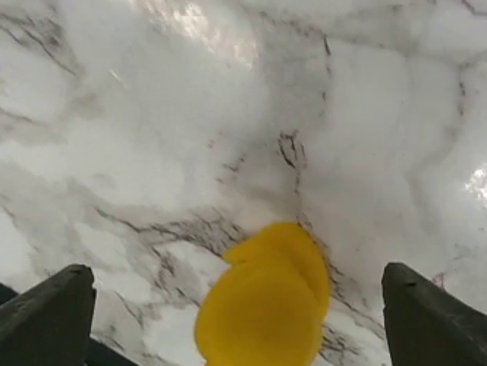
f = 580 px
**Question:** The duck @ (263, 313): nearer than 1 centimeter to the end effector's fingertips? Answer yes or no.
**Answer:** No.

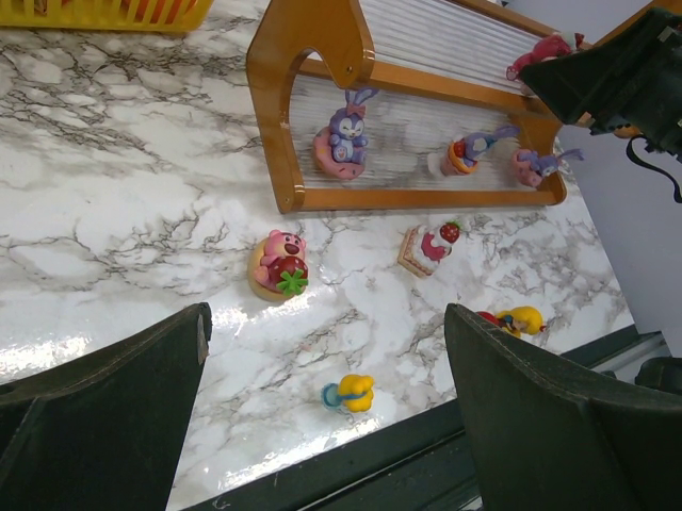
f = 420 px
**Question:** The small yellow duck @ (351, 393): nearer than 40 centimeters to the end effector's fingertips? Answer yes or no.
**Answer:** Yes.

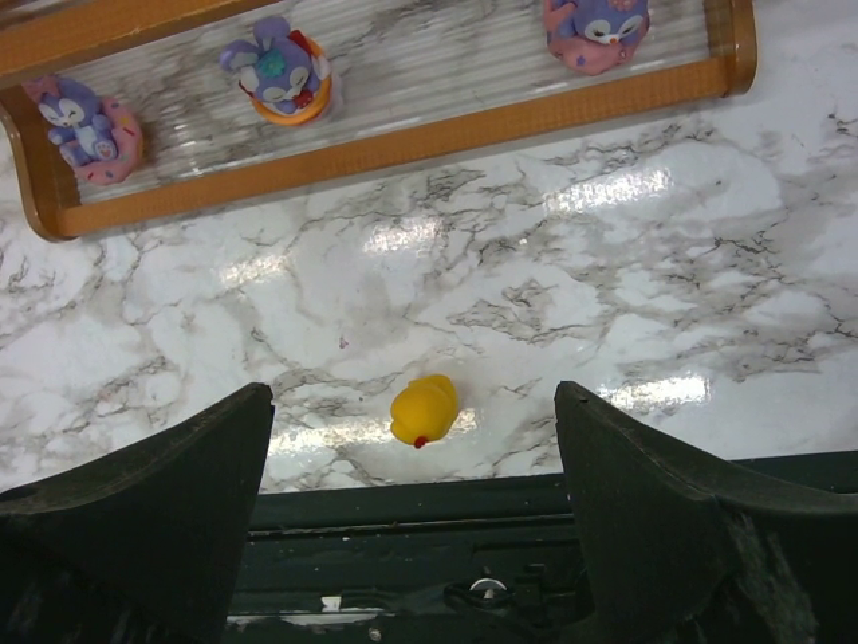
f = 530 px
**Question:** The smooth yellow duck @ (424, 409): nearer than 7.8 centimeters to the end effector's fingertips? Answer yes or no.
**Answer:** No.

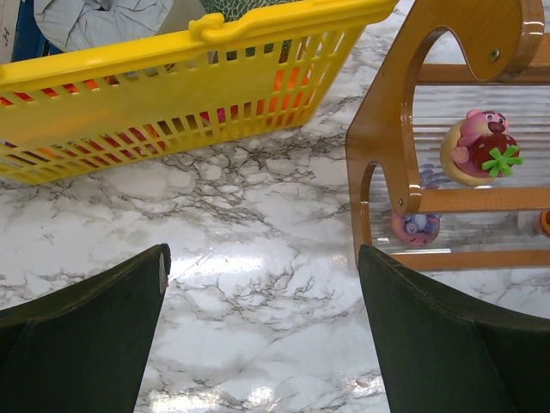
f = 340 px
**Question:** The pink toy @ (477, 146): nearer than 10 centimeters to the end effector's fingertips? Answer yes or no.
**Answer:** No.

